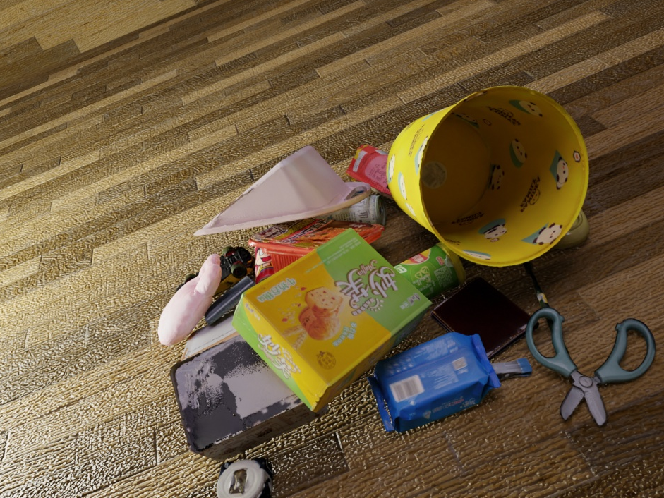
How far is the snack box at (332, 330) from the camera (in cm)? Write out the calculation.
Edge pixels: (268, 366), (385, 259)
Actual size ≈ 20.2 cm
Size in pixels = √((385 - 268)² + (366 - 259)²) = 159 px
Focal length ≈ 650 px
Depth = focal length · actual size / size in pixels = 650 · 20.2 / 159 = 82.6 cm
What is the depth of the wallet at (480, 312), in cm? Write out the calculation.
Edge pixels: (453, 294), (514, 342)
Actual size ≈ 10.7 cm
Size in pixels = √((514 - 453)² + (342 - 294)²) = 78 px
Depth = focal length · actual size / size in pixels = 650 · 10.7 / 78 = 89.2 cm
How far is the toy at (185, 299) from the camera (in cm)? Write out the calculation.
Edge pixels: (220, 260), (159, 341)
Actual size ≈ 16.2 cm
Size in pixels = √((220 - 159)² + (341 - 260)²) = 101 px
Depth = focal length · actual size / size in pixels = 650 · 16.2 / 101 = 104.3 cm
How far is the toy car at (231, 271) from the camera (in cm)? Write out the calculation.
Edge pixels: (183, 284), (245, 248)
Actual size ≈ 12.5 cm
Size in pixels = √((245 - 183)² + (284 - 248)²) = 72 px
Depth = focal length · actual size / size in pixels = 650 · 12.5 / 72 = 112.8 cm
